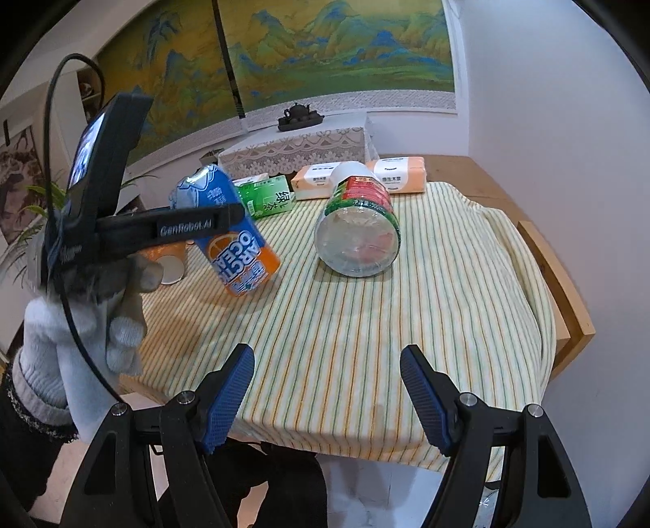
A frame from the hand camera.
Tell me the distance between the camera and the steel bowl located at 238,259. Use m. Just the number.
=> steel bowl not visible
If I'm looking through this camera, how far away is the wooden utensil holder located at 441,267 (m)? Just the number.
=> not found
